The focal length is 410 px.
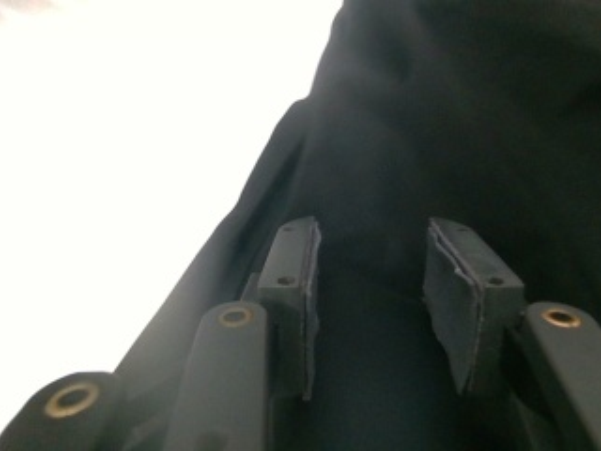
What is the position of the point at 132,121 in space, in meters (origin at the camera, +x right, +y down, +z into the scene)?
(-0.070, -0.044, 0.178)

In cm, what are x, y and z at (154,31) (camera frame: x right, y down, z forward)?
(-7.0, -9.5, 20.5)

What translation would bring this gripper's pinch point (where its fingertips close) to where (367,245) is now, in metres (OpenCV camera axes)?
(0.004, 0.000, 0.024)

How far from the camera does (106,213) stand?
0.516ft

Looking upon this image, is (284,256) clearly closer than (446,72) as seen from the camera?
Yes

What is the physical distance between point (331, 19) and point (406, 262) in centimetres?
12.5

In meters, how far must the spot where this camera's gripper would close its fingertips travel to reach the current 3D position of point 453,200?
0.049

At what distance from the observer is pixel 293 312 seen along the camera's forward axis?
0.074 meters

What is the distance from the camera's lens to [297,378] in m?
0.076

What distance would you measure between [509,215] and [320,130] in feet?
0.257

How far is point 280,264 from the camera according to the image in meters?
0.083

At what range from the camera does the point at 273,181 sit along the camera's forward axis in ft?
0.495

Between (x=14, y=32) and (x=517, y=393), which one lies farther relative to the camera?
(x=14, y=32)

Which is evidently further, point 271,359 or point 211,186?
point 211,186

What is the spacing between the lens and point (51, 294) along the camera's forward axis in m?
0.145

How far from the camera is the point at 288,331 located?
7.4 centimetres

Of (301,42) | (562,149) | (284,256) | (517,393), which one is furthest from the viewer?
(301,42)

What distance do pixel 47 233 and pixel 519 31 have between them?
0.654 feet

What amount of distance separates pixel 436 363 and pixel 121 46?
19.9cm

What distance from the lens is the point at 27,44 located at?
214 mm

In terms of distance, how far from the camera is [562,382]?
0.051m

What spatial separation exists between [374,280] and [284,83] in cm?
9.7

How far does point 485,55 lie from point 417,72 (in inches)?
1.12

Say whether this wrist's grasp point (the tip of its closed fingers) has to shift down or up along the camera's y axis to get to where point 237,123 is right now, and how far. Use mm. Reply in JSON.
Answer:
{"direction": "up", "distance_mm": 48}

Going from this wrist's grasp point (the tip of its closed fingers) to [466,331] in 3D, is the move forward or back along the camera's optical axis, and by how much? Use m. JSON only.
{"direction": "back", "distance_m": 0.037}

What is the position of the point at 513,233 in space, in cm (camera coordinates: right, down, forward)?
(6.7, 0.3, 12.2)

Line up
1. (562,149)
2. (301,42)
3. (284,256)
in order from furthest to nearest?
(301,42) > (562,149) > (284,256)
